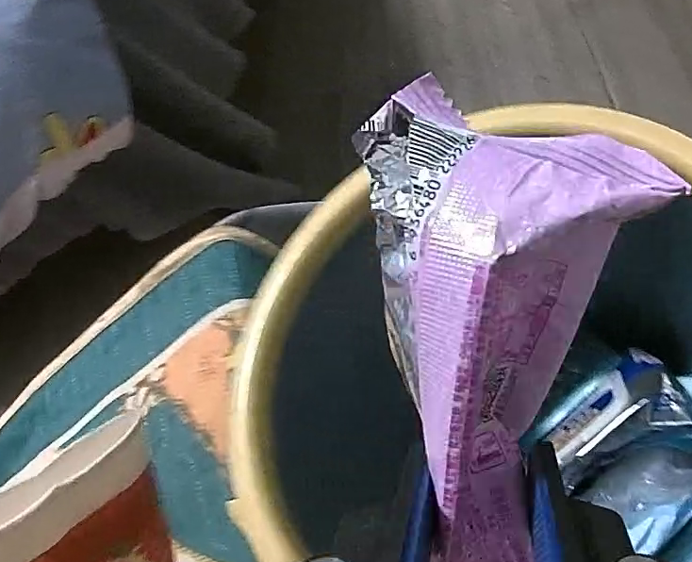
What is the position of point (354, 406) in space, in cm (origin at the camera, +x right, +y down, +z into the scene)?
(0.3, 7.0, 32.2)

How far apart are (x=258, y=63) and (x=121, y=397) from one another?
671mm

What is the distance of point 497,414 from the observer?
0.313ft

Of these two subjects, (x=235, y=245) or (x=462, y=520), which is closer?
(x=462, y=520)

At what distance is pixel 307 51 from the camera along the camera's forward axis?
0.837 metres

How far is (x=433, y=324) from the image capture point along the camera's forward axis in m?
0.094

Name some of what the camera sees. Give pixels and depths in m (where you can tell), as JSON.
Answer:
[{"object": "purple wrapper", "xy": [490, 311], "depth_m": 0.087}, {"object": "cup", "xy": [47, 528]}]

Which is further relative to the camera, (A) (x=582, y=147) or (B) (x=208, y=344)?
(B) (x=208, y=344)

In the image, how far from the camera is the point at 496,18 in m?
0.676

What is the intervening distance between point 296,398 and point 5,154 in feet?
1.129

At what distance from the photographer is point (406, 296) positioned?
0.333 ft

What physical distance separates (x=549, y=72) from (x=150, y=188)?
44.5 centimetres

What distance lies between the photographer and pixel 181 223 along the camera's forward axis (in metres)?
0.610

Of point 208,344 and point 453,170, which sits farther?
point 208,344

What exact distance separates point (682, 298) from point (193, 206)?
47.7 cm

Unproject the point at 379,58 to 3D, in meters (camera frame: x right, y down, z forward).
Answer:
(0.034, -0.299, 0.745)

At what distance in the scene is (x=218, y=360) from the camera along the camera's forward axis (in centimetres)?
32.5

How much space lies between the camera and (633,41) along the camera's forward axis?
1.832 feet
